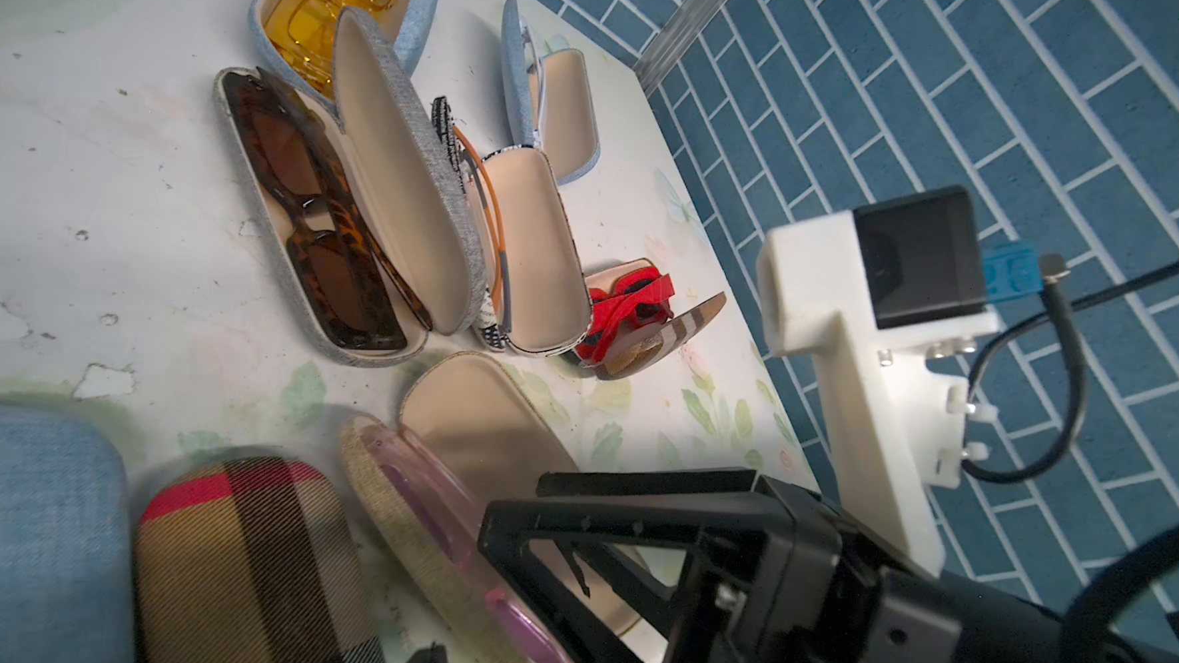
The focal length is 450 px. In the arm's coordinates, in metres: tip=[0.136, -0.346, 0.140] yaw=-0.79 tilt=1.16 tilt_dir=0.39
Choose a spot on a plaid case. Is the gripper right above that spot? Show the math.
Plaid case: pixel (260, 640)
Going straight down, the gripper lands at: (392, 662)
Offset right in the image ≈ -0.042 m
Offset up in the image ≈ 0.005 m
Image right, in the arm's axes = (cos(yaw), sin(yaw)) = (cos(-0.79), sin(-0.79)) = (0.704, -0.710)
Image up, in the arm's axes = (-sin(yaw), cos(yaw)) = (0.710, 0.704)
Move = offset right × image right + offset up × image up = -0.042 × (0.704, -0.710) + 0.005 × (0.710, 0.704) = (-0.026, 0.033) m
Goal = tip + move = (0.136, -0.346) + (-0.026, 0.033) = (0.110, -0.313) m
Distance to move = √((-0.026)² + 0.033²) = 0.042 m
Lined up (within 0.02 m)? 0.042 ≥ 0.02, so no
